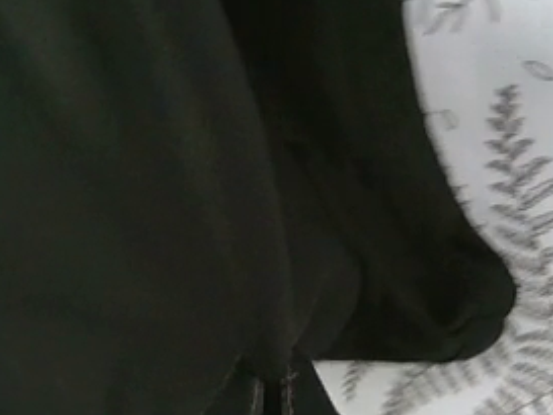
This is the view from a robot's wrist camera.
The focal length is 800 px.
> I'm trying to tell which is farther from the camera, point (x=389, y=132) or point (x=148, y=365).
Point (x=148, y=365)
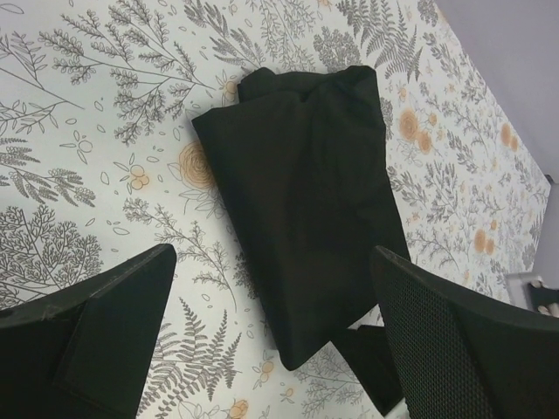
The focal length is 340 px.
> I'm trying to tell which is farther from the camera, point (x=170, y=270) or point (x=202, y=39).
Point (x=202, y=39)
